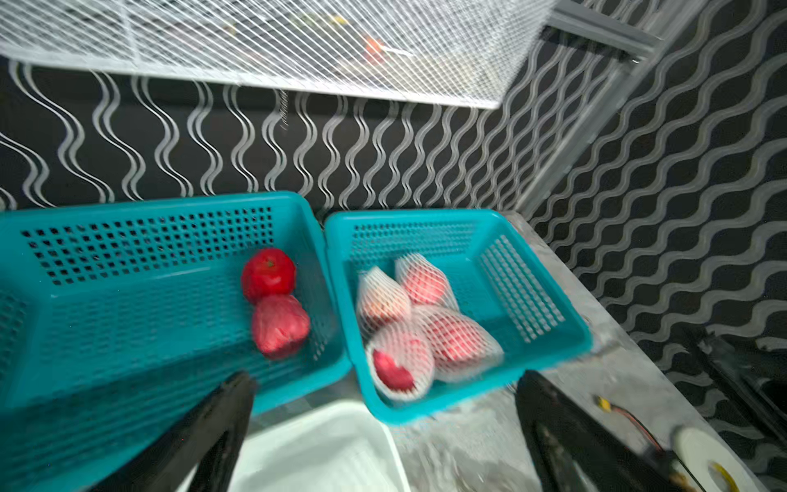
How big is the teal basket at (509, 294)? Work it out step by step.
True size ≈ 25.8 cm
Edges: (423, 210), (485, 391)
Size in pixels = √((485 − 423)² + (391 − 210)²) = 191 px
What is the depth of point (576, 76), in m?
0.522
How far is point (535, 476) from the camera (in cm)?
35.4
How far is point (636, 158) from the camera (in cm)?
56.3
